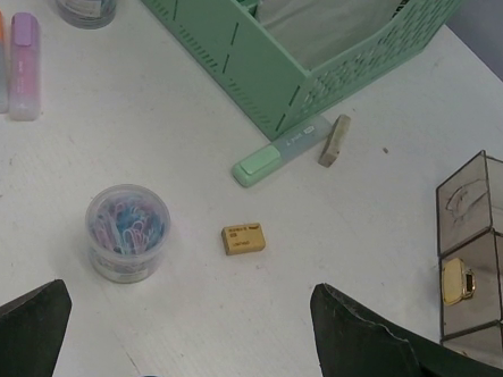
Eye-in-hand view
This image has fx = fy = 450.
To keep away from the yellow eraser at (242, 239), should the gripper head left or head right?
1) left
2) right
1) left
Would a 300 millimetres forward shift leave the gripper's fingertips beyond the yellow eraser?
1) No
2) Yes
2) Yes
